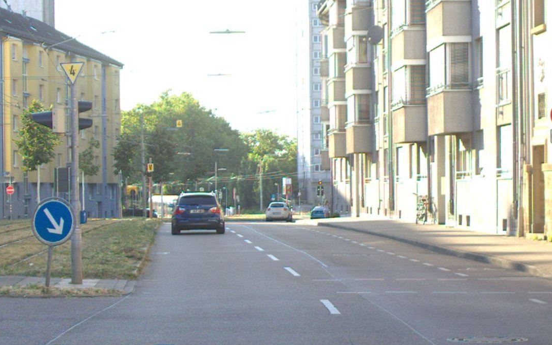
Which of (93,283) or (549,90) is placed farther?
(549,90)

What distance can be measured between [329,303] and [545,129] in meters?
23.5

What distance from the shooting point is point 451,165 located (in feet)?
202

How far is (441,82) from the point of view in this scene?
208 ft

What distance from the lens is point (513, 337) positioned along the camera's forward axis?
57.7 feet

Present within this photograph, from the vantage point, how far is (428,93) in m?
63.5

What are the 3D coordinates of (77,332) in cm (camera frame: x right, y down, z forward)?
(-203, 164, 1796)

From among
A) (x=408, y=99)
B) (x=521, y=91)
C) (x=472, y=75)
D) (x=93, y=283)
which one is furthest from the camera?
(x=408, y=99)

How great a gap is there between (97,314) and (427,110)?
4379 cm

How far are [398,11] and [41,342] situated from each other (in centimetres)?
6134

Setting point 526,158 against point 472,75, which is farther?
point 472,75

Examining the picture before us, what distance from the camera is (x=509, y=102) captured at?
50.3 m

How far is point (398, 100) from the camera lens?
77.9 metres

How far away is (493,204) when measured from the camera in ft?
173

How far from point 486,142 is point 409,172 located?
1911cm

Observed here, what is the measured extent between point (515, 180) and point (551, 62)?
510 cm

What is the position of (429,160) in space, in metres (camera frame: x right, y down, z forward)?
(5.80, -0.45, 67.09)

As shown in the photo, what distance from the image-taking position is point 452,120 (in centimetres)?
5528

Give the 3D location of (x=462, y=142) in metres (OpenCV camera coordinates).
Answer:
(6.20, -0.97, 59.02)

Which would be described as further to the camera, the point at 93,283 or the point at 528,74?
the point at 528,74

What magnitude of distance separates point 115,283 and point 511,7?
25.1 meters

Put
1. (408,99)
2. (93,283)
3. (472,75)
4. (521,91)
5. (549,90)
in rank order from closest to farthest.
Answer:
1. (93,283)
2. (549,90)
3. (521,91)
4. (472,75)
5. (408,99)

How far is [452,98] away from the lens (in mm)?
55261
